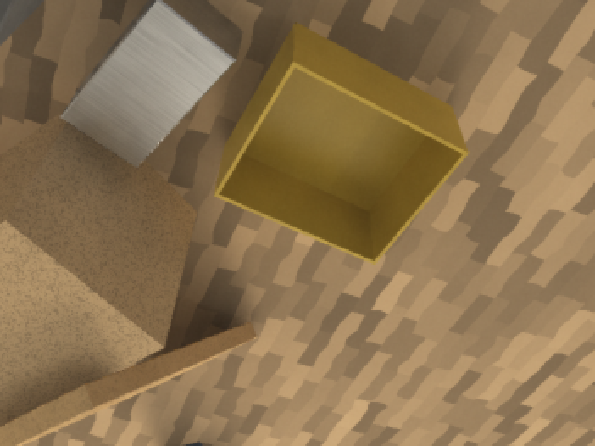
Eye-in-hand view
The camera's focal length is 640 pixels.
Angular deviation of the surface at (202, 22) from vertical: 1°
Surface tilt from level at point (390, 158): 0°
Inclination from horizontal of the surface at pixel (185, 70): 0°
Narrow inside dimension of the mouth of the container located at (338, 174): 69 mm
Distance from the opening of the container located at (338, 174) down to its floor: 38 mm
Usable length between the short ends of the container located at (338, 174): 80 mm
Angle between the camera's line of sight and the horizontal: 51°
